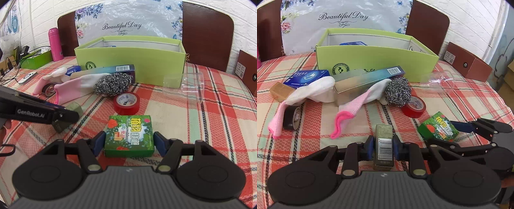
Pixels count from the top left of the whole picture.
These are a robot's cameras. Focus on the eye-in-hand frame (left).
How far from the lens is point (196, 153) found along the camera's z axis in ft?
0.214

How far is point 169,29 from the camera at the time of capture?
35.4cm

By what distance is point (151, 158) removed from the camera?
5.26 inches

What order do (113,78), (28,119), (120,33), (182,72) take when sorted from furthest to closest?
(120,33)
(182,72)
(113,78)
(28,119)

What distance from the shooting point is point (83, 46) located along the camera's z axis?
0.303 m

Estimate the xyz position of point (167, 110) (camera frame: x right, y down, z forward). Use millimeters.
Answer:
(71, 10, 210)

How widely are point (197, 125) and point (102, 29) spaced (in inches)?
19.74

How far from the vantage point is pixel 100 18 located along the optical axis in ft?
1.330

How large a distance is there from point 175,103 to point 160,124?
64 millimetres

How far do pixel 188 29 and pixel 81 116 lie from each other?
1.425ft

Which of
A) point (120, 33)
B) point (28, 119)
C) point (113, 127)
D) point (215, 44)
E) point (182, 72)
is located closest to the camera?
point (28, 119)

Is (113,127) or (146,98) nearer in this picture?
(113,127)

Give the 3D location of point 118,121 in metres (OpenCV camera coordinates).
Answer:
(-0.012, 0.022, 0.148)

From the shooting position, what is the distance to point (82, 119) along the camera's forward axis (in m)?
0.196

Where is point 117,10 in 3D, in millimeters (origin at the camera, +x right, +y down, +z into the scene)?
(-44, -373, 366)

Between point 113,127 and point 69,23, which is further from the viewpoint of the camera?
point 69,23

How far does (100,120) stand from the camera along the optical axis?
0.634ft

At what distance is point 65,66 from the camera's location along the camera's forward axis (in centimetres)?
42.2

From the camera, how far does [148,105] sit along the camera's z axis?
22.1 centimetres

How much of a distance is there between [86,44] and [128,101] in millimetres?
242

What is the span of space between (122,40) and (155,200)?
0.423 metres

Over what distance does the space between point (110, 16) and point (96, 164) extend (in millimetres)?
516

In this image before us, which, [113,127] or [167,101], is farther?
[167,101]
